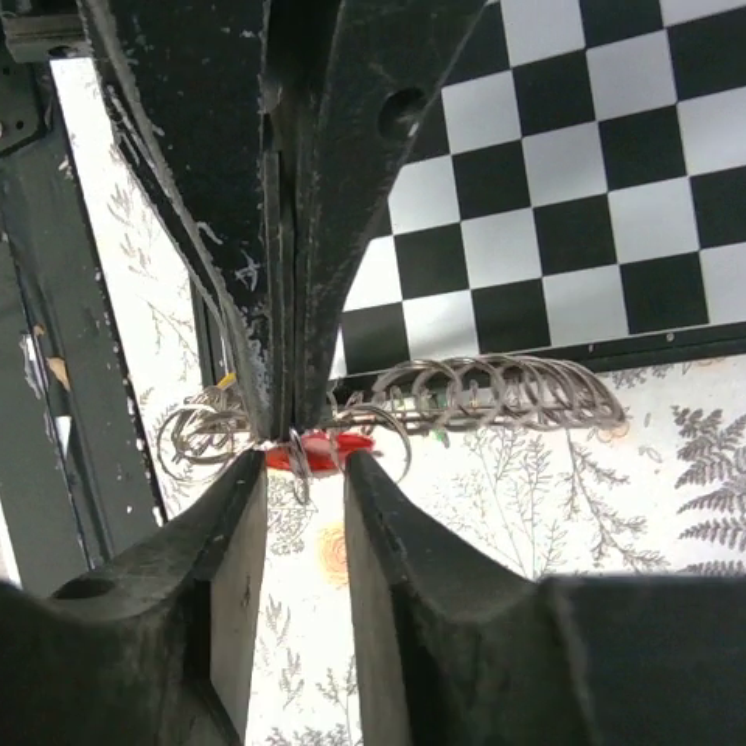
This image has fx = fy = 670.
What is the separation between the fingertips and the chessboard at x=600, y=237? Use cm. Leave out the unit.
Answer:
24.5
